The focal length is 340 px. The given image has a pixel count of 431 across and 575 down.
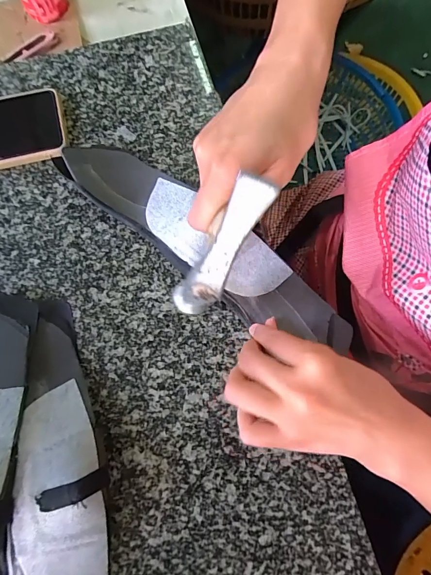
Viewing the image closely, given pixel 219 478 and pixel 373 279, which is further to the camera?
pixel 373 279

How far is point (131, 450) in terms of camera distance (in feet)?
0.939

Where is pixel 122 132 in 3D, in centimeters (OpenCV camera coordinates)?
(-9.8, -16.3, 35.8)

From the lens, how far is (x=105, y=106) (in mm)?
366

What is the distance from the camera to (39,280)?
32.0 centimetres

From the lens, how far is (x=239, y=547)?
270 mm

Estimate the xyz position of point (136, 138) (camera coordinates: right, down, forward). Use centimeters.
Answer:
(-8.2, -15.5, 35.6)

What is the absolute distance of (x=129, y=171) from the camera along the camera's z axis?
34.1cm

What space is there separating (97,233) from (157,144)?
0.112 meters

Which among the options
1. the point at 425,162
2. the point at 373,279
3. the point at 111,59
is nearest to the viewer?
the point at 425,162

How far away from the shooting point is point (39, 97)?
357mm

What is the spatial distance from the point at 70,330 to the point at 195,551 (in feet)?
0.684

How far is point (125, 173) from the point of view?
339mm

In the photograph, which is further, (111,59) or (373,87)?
(373,87)

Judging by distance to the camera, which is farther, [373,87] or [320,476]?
[373,87]

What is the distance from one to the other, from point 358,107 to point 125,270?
1.039 metres

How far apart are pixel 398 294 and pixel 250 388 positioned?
151 millimetres

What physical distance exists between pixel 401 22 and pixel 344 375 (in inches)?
59.89

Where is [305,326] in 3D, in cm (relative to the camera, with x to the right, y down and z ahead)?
(8.1, 3.5, 30.6)

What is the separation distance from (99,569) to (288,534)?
0.147 metres

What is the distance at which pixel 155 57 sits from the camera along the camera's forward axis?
0.380 meters

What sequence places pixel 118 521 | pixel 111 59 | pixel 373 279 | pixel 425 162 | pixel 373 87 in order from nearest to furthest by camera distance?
pixel 425 162
pixel 118 521
pixel 373 279
pixel 111 59
pixel 373 87

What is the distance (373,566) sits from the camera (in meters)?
0.269
